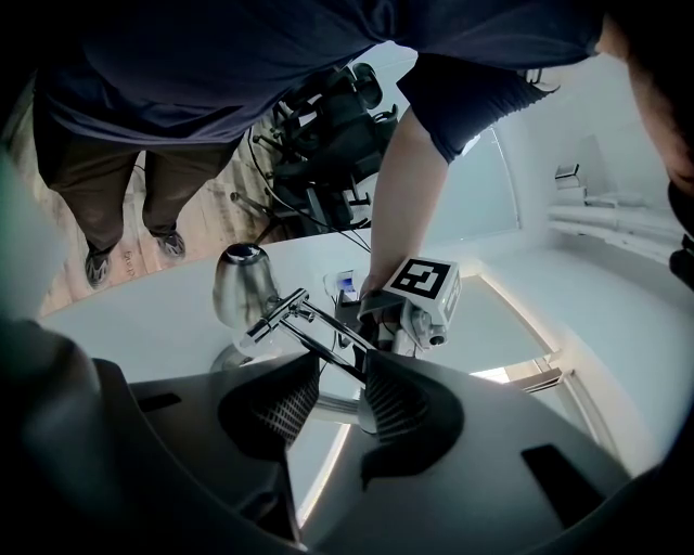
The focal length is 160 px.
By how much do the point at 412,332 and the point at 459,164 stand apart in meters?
2.077

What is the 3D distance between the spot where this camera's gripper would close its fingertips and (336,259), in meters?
0.501

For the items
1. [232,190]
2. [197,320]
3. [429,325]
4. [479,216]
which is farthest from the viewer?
[479,216]

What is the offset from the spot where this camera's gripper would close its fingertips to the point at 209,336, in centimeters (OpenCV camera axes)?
(-20.8, 4.8, 10.3)

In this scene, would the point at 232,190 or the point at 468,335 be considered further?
the point at 232,190

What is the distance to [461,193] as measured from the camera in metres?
1.440

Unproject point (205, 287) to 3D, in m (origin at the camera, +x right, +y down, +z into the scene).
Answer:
(-0.227, 0.024, 0.221)

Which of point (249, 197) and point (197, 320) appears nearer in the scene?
point (197, 320)

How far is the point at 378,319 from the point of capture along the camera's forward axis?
0.165m

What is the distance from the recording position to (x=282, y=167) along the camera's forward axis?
944 millimetres

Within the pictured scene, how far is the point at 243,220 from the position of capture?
107.0 centimetres

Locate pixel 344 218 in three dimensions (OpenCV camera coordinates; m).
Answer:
(-0.002, -0.471, 1.370)

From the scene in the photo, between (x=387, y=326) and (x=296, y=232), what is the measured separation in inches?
46.32

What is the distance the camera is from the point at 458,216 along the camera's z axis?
1520mm

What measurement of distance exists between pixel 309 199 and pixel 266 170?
1.007 meters

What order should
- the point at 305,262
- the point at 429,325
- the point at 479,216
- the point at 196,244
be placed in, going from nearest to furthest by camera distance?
the point at 429,325, the point at 305,262, the point at 196,244, the point at 479,216

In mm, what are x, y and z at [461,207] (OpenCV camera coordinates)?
(1257, -706, 1481)

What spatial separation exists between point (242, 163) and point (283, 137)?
24.90 inches

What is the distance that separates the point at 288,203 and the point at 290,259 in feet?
2.107

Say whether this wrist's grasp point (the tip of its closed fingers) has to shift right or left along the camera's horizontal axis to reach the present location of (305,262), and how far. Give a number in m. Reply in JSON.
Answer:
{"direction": "left", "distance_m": 0.102}

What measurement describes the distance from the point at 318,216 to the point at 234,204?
0.746 meters

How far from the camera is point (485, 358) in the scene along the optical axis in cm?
67.4

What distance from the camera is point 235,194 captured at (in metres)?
1.021

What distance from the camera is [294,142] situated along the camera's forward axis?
122.2 cm

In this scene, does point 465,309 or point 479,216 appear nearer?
point 465,309

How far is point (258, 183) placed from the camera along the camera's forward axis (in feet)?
4.055

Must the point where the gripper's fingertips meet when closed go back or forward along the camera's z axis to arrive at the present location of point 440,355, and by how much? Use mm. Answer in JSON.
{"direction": "forward", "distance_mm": 728}
